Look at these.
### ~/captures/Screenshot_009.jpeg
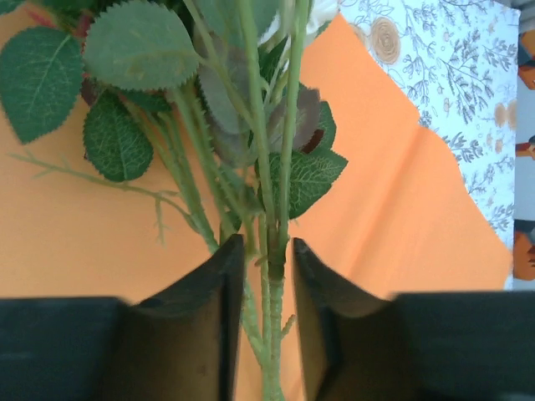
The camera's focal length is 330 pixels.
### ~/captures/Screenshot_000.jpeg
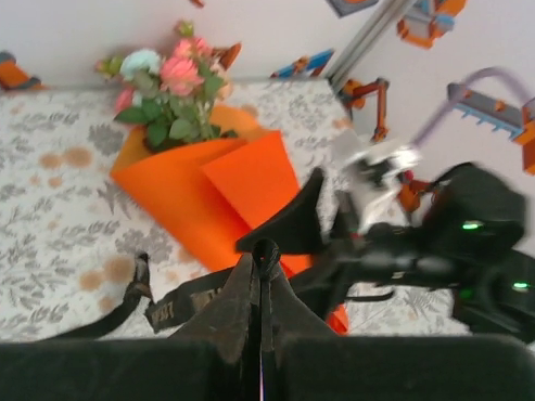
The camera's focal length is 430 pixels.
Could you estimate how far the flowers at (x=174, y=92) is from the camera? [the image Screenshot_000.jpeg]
67.3 centimeters

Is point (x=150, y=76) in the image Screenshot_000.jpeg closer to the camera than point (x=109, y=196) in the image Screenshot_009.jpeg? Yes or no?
no

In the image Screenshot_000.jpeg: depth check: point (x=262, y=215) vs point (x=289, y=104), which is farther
point (x=289, y=104)

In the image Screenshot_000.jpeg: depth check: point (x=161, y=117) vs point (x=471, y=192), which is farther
point (x=161, y=117)

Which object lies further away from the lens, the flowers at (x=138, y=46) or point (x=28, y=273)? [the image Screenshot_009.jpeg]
point (x=28, y=273)

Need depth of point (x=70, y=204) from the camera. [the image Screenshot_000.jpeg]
61.9 centimeters

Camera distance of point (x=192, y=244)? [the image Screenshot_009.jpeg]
19.7 centimeters

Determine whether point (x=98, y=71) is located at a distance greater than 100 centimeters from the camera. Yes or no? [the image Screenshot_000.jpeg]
no

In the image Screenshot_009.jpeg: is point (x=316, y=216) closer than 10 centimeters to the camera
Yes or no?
no

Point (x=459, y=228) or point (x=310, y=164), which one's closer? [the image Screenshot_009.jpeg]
point (x=310, y=164)

